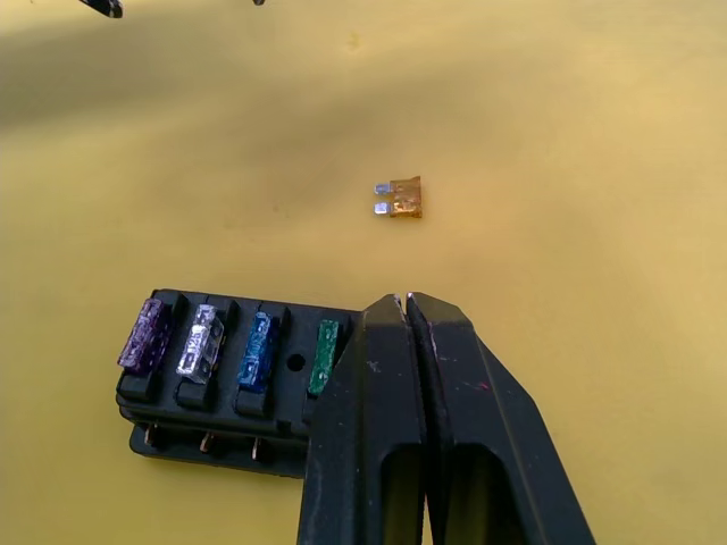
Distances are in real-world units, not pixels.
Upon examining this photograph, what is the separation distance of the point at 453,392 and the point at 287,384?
6.9cm

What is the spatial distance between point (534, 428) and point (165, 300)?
4.22 inches

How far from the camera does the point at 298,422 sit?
0.117 meters

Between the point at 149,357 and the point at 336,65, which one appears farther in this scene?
the point at 336,65

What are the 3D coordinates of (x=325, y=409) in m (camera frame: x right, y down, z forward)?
(-0.006, 0.020, 0.064)

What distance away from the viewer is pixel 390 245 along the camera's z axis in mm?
167

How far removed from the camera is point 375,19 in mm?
244

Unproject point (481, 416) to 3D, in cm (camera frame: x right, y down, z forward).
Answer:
(1.6, 2.0, 6.1)

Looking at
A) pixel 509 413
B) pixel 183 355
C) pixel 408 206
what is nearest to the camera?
pixel 509 413

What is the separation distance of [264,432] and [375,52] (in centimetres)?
19.4

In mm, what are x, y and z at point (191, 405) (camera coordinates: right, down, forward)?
(-46, 37, 118)

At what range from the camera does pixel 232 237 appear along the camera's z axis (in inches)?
6.71

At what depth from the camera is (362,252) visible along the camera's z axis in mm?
166

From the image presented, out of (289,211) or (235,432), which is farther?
(289,211)

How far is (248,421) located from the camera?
118mm

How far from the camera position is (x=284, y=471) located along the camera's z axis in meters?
0.124

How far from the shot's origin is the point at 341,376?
68 millimetres

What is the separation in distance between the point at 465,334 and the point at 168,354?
8.9cm

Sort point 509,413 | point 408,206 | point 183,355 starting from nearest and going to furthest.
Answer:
1. point 509,413
2. point 183,355
3. point 408,206

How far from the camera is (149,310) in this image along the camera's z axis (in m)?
0.125

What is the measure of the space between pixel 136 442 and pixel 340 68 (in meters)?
0.186

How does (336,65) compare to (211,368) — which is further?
(336,65)

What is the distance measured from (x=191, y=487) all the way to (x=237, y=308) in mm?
53
